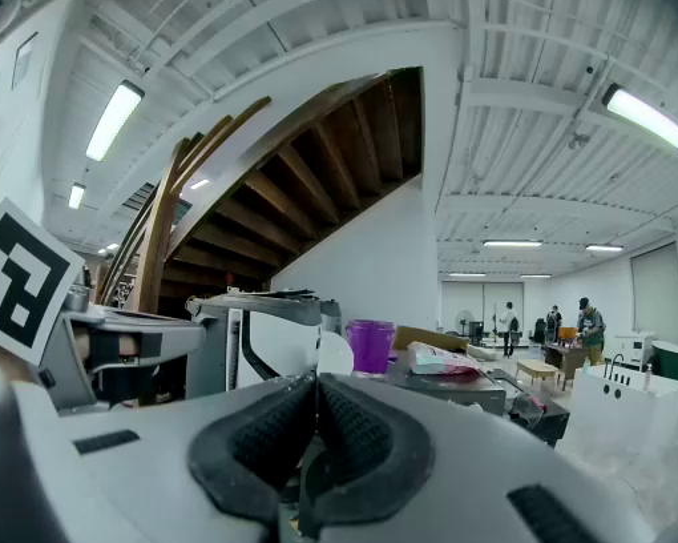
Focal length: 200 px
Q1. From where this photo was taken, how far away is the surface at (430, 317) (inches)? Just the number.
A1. 76.3

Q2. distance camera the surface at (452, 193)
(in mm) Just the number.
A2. 2468

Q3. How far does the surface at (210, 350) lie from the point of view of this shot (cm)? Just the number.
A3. 79.2

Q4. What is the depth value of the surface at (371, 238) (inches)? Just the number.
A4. 82.7

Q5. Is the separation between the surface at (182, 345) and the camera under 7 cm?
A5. No

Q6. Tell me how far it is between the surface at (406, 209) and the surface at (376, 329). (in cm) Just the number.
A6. 175.7

